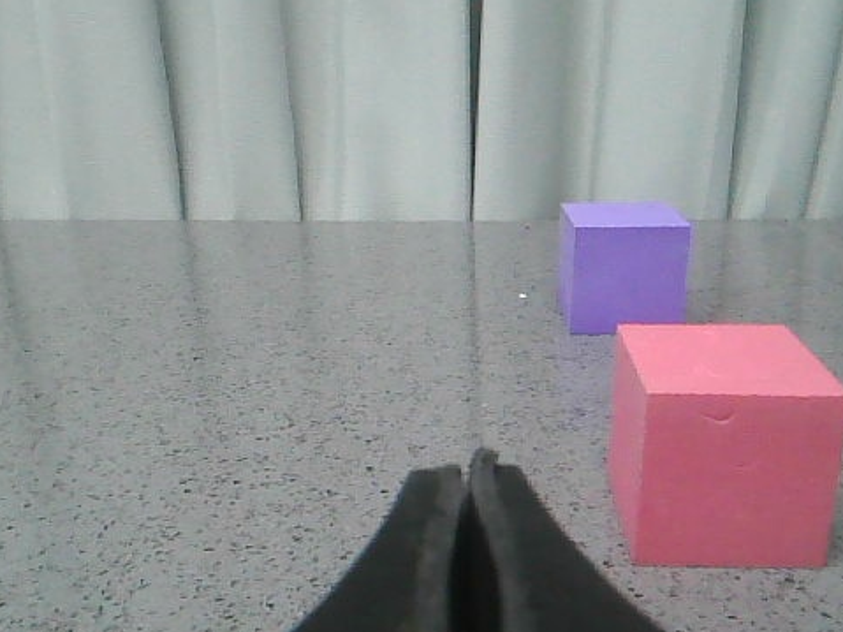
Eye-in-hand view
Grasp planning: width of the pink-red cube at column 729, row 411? approximately 74mm
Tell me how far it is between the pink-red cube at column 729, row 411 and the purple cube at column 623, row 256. approximately 208mm
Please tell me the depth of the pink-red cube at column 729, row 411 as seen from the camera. approximately 250mm
